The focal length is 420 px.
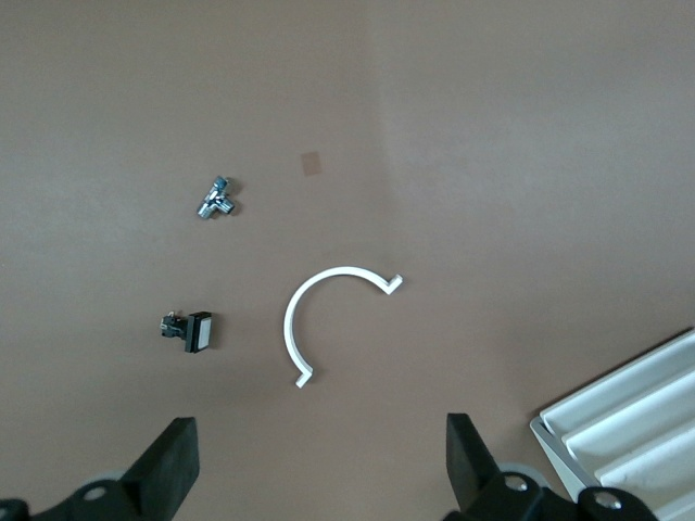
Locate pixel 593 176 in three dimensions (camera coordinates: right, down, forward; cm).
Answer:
(32.2, -11.8, 55.5)

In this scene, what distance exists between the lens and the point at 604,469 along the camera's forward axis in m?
0.434

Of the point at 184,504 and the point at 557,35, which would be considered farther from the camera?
the point at 184,504

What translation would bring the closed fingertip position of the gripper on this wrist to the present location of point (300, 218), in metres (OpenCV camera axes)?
(-0.057, -0.124, 0.398)

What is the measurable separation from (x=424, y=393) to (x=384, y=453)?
101mm

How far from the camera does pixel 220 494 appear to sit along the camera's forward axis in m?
0.589

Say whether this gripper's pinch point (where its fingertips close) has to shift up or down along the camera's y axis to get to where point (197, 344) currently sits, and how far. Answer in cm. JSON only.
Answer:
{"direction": "down", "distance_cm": 4.1}

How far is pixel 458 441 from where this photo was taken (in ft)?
0.430

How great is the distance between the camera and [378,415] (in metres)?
0.580

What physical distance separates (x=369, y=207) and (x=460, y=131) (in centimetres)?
15.6

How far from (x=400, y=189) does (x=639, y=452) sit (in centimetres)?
39.6

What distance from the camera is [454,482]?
137 mm

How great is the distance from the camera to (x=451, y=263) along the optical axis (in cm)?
56.5

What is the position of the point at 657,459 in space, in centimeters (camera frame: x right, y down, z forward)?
(31.2, 19.8, 42.5)

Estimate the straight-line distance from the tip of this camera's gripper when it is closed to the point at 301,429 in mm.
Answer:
453

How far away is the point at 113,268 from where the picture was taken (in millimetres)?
570

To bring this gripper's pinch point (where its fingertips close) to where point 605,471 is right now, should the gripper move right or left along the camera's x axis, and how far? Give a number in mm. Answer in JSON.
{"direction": "right", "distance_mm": 273}

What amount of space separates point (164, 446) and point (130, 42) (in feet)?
1.951

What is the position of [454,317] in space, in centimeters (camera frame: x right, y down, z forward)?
(14.0, 7.1, 57.0)

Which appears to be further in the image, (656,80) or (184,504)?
(184,504)

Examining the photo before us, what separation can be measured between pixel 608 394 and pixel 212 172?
60.6cm

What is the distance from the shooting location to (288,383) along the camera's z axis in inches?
22.75

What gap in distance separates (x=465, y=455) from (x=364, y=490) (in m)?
0.533

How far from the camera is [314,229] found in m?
0.563

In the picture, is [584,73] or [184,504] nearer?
[584,73]
